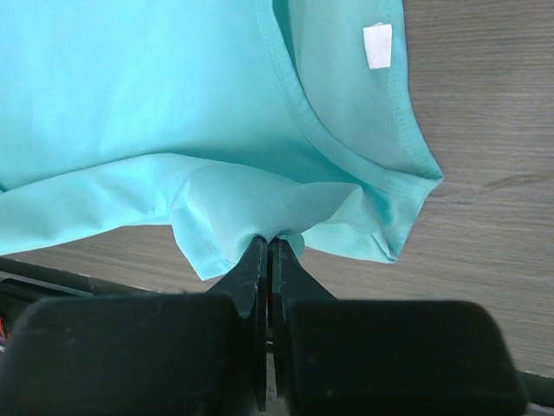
please estimate depth for the spot at pixel (528, 131)
Measure in millimeters.
About 204 millimetres from the camera.

Less than 200 millimetres between the lens and the spot at pixel (466, 244)?
No

Which is the closer of the two, the spot at pixel (293, 263) or the spot at pixel (168, 86)?
That's the spot at pixel (293, 263).

Estimate the distance that separates the spot at pixel (343, 351) and the spot at pixel (466, 244). Measure in millimeters.
Somewhere around 243 millimetres.

